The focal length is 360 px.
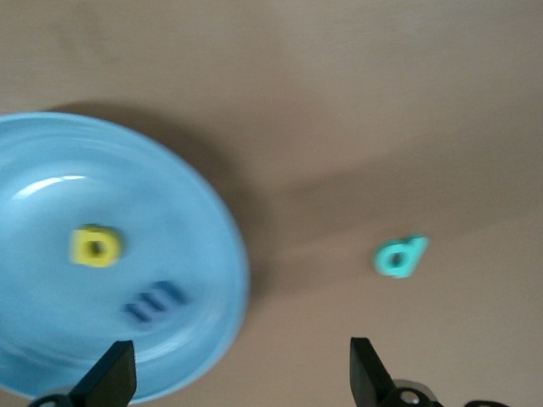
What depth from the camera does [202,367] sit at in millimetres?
239

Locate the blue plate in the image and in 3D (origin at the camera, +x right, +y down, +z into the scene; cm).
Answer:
[209, 215], at (-3.7, 0.7, 21.5)

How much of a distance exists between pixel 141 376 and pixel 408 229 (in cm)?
21.1

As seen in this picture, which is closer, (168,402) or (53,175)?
(53,175)

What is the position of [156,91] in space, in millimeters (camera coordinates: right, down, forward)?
(-64, -62, 200)

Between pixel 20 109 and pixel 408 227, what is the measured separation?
24.3 centimetres

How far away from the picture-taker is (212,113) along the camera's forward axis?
0.21 m

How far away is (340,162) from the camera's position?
22.1cm

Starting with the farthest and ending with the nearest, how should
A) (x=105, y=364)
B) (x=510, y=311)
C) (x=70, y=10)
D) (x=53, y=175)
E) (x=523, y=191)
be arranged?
(x=510, y=311), (x=523, y=191), (x=53, y=175), (x=70, y=10), (x=105, y=364)

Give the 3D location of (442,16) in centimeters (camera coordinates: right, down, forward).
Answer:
(9.2, -10.1, 19.7)

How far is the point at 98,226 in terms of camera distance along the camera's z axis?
0.728ft

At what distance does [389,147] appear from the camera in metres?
0.22

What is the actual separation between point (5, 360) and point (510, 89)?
0.36 m

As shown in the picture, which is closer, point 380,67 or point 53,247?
point 380,67

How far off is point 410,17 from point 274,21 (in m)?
0.07

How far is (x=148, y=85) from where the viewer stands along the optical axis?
0.20 meters

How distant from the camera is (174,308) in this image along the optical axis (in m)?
0.24

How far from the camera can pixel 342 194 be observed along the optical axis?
229 mm
